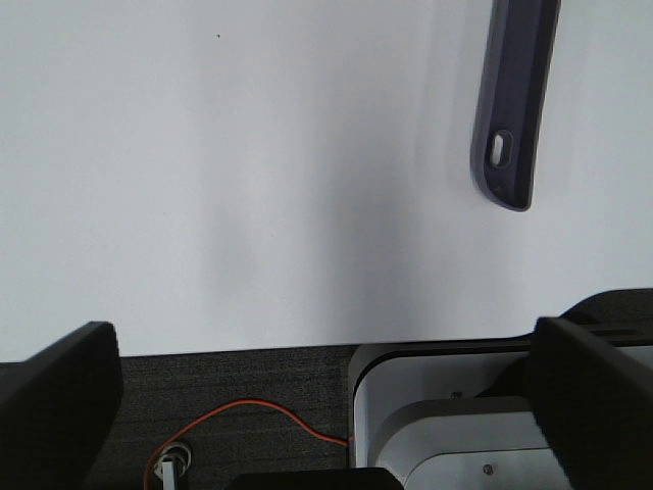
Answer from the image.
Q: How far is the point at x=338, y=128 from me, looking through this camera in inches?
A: 11.5
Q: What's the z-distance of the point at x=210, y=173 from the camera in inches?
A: 11.5
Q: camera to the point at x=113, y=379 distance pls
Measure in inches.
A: 4.6
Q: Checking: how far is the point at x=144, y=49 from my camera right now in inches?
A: 11.2
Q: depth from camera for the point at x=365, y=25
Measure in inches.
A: 11.4
